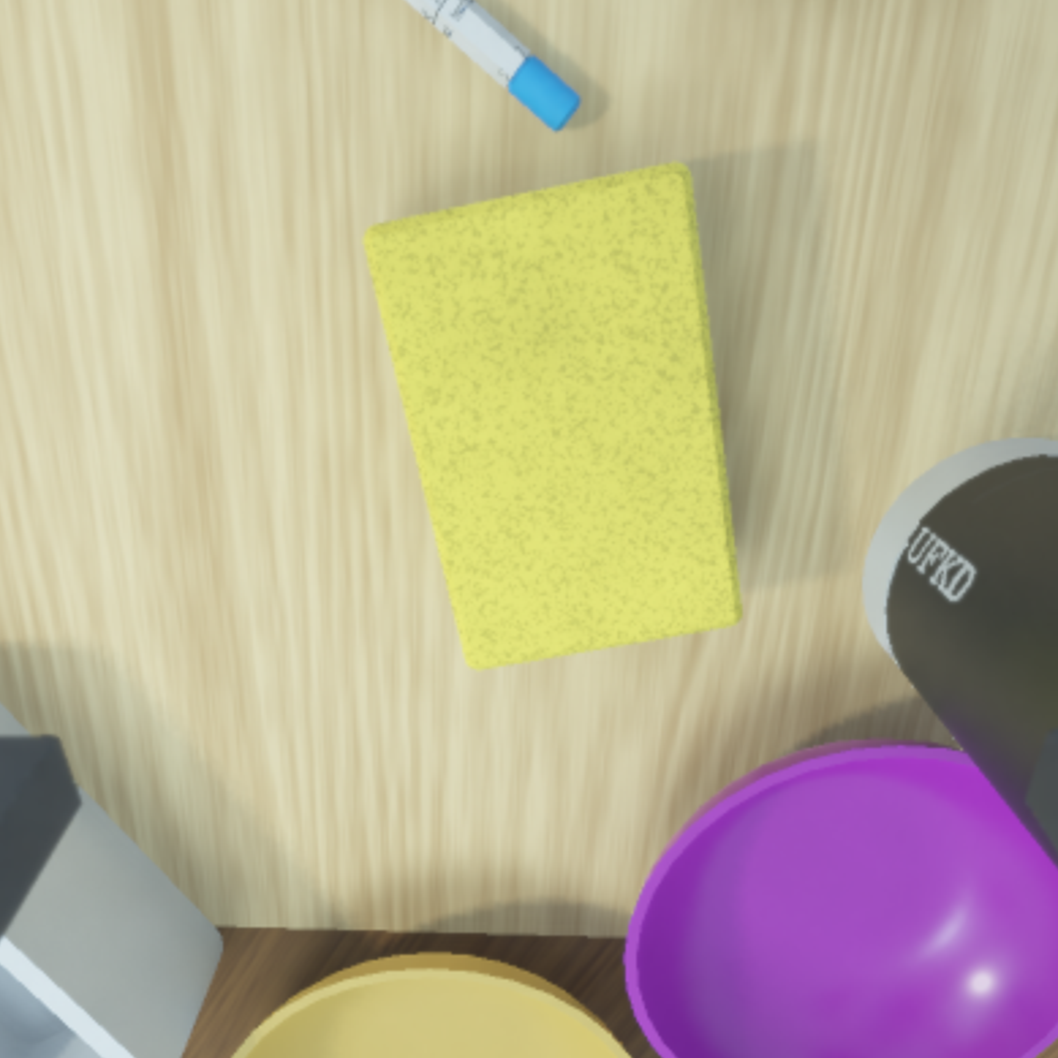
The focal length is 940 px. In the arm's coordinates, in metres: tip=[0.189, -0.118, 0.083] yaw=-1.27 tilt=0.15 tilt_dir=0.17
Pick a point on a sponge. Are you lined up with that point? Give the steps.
Sponge: at (564, 414)
Where the gripper would land: (536, 476)
Error right in the picture ≈ 0.006 m
Error up in the picture ≈ 0.012 m
Picture right, in the arm's axes = (cos(yaw), sin(yaw)) = (cos(-1.27), sin(-1.27)) = (0.296, -0.955)
Picture up, in the arm's axes = (-sin(yaw), cos(yaw)) = (0.955, 0.296)
Move = error right * picture right + error up * picture up = 0.006 * (0.296, -0.955) + 0.012 * (0.955, 0.296) = (0.013, -0.002) m
Goal = tip + move = (0.189, -0.118) + (0.013, -0.002) = (0.202, -0.120) m
Length of the move = sqrt(0.013^2 + (-0.002)^2) = 0.013 m
Lined up (within 0.02 m)? 0.013 < 0.02, so yes
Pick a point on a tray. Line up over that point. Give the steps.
Tray: at (61, 945)
Where the gripper would land: (536, 476)
Error right in the picture ≈ -0.115 m
Error up in the picture ≈ -0.111 m
Picture right, in the arm's axes = (cos(yaw), sin(yaw)) = (cos(-1.27), sin(-1.27)) = (0.296, -0.955)
Picture up, in the arm's axes = (-sin(yaw), cos(yaw)) = (0.955, 0.296)
Move = error right * picture right + error up * picture up = -0.115 * (0.296, -0.955) + (-0.111) * (0.955, 0.296) = (-0.140, 0.077) m
Goal = tip + move = (0.189, -0.118) + (-0.140, 0.077) = (0.049, -0.041) m
Length of the move = sqrt((-0.140)^2 + 0.077^2) = 0.160 m
Lined up before moving (within 0.02 m)? 0.160 >= 0.02, so no
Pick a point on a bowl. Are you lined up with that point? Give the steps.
Bowl: at (858, 936)
Where the gripper would land: (536, 476)
Error right in the picture ≈ 0.092 m
Error up in the picture ≈ -0.147 m
Picture right, in the arm's axes = (cos(yaw), sin(yaw)) = (cos(-1.27), sin(-1.27)) = (0.296, -0.955)
Picture up, in the arm's axes = (-sin(yaw), cos(yaw)) = (0.955, 0.296)
Move = error right * picture right + error up * picture up = 0.092 * (0.296, -0.955) + (-0.147) * (0.955, 0.296) = (-0.113, -0.131) m
Goal = tip + move = (0.189, -0.118) + (-0.113, -0.131) = (0.076, -0.249) m
Length of the move = sqrt((-0.113)^2 + (-0.131)^2) = 0.173 m
Lined up (within 0.02 m)? 0.173 >= 0.02, so no
